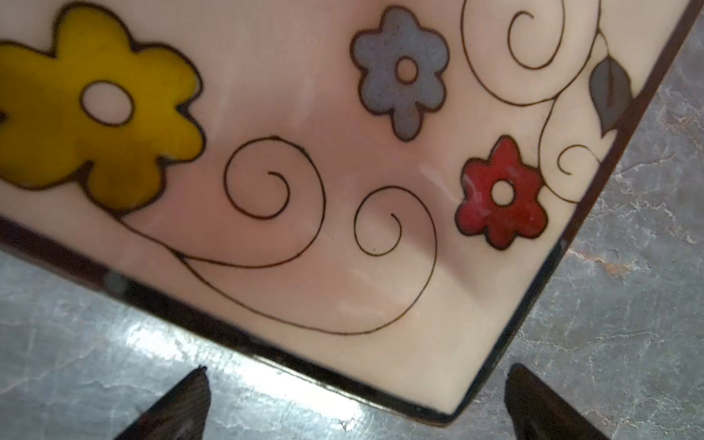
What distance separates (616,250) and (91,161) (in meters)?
0.250

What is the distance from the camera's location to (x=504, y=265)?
120 mm

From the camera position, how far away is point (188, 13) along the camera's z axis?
81 mm

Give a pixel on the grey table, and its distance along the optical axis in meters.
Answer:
(673, 271), 0.195 meters

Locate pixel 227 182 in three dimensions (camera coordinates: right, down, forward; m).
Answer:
(-0.037, -0.011, 0.090)

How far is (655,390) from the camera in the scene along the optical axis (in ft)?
0.711

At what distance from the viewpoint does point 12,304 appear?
10.4 centimetres

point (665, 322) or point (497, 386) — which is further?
point (665, 322)

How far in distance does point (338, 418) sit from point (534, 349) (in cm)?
11.8

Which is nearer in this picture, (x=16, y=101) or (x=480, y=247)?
(x=16, y=101)

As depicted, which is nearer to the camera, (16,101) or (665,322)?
(16,101)

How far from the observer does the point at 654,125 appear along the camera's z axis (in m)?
0.165

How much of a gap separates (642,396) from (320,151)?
284 millimetres

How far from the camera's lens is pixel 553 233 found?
0.120 metres

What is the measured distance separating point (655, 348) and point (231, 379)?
10.84 inches

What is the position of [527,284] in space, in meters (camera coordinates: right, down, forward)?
(0.073, 0.025, 0.123)

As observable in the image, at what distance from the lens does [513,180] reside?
11.6 centimetres

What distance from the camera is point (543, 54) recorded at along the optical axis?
4.40 inches
